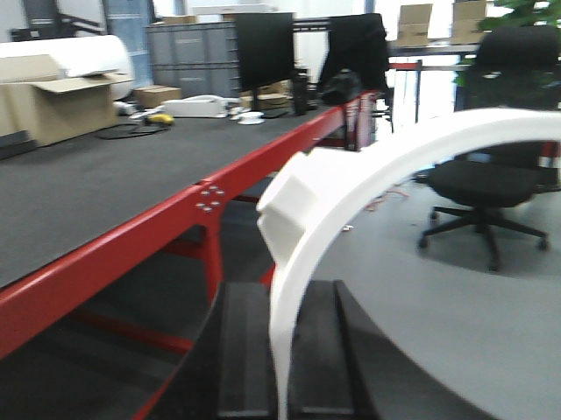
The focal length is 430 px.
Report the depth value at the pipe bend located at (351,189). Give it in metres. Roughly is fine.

0.1 metres

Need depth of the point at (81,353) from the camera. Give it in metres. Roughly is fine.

1.7 metres

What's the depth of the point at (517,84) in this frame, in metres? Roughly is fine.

2.2 metres

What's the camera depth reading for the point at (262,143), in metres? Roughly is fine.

1.6 metres

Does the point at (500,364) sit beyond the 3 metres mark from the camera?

No

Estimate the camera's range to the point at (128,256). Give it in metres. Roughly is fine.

1.0 metres

